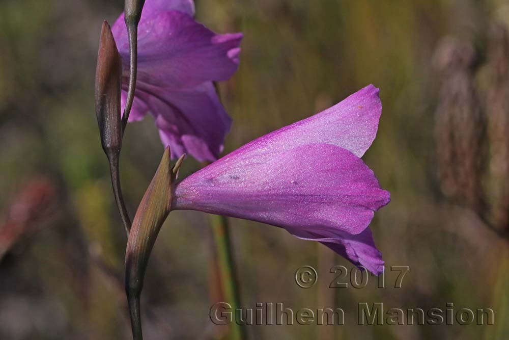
How far does the camera sit from the purple flower @ 303,180?
1. 139 mm
2. 306 mm
=> 1
How wide does the hand have to open to take the curved stem @ 132,70?
=> 1 mm.
How far from the plant stem @ 119,191 is the purple flower @ 303,180?
1. 45 mm
2. 19 mm
3. 13 mm
4. 30 mm
=> 4
